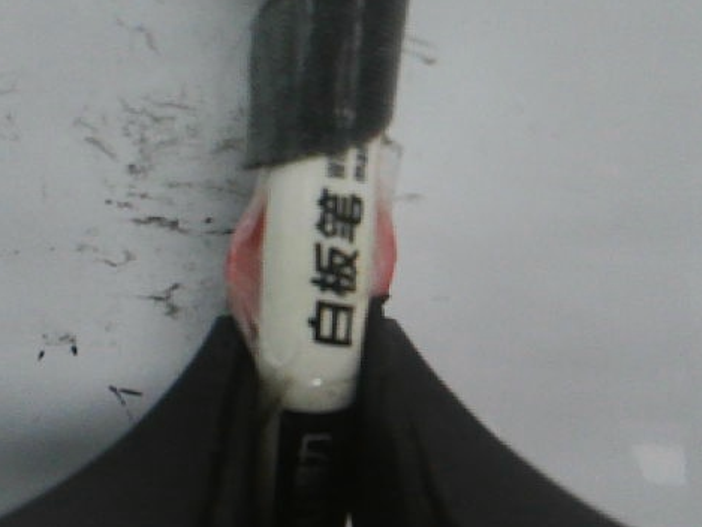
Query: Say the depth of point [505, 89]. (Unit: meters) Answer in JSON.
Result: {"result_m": 0.128}
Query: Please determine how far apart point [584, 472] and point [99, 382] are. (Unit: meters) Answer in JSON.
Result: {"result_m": 0.100}
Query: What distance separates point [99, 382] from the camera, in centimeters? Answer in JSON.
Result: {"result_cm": 15.2}
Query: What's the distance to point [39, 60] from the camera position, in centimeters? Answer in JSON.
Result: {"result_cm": 12.7}
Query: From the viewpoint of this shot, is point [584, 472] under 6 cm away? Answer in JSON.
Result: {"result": false}
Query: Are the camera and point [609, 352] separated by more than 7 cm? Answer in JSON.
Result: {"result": true}
